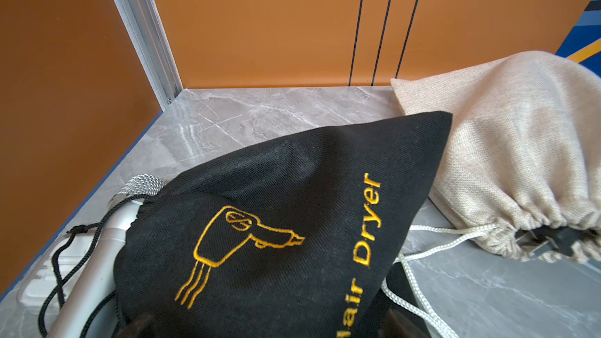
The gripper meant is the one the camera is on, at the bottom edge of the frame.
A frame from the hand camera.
fingertips to the black pouch at column 258, row 254 (inches): 1.3
the beige pouch at column 524, row 173 left or right of hand: right
the beige pouch at column 524, row 173 up/down offset (gripper frame) (inches; use signs: + is up): +1.1
distance from camera to the beige pouch at column 524, row 173 (inches): 6.1
